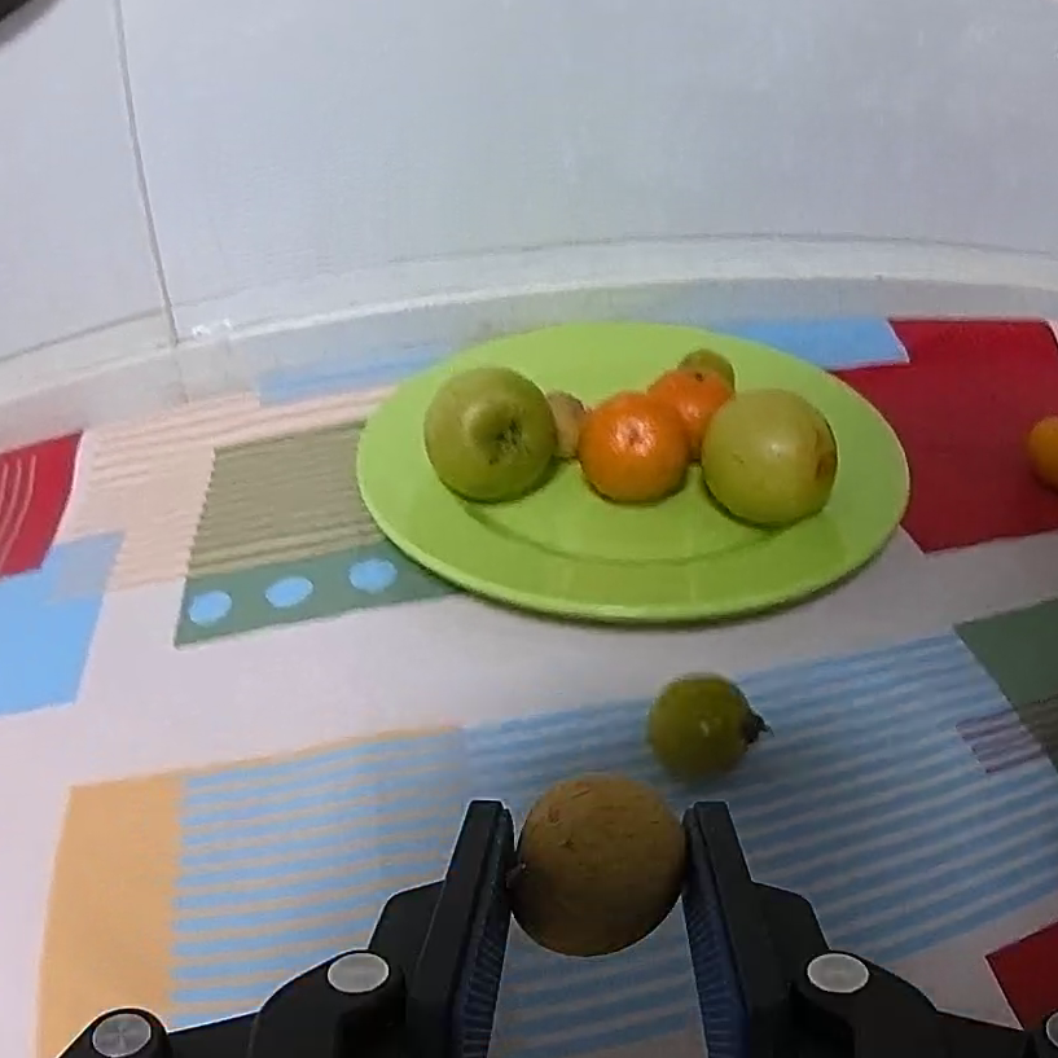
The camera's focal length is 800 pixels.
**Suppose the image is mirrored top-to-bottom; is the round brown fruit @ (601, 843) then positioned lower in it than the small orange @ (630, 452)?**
No

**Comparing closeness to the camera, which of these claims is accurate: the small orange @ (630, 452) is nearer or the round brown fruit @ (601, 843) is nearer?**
The round brown fruit is nearer

